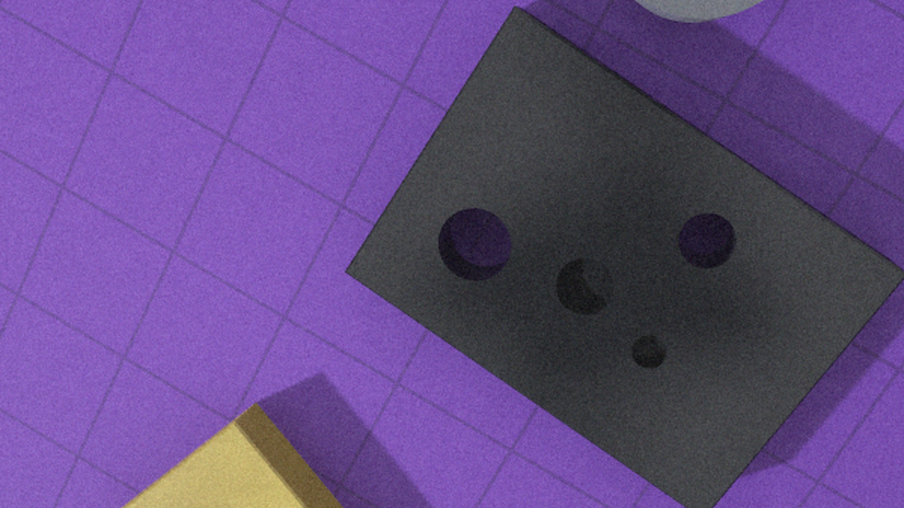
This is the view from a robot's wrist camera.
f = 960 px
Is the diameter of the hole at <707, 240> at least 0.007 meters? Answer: Yes
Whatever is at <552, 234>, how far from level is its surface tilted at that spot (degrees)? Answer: 0°
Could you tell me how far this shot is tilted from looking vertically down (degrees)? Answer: 16°
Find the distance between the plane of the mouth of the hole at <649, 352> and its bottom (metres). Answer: 0.003 meters
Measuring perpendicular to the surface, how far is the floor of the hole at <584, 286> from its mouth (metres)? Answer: 0.004 meters
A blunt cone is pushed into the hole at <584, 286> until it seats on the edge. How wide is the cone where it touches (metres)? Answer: 0.012 meters
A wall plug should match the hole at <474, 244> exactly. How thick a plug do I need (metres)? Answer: 0.015 meters
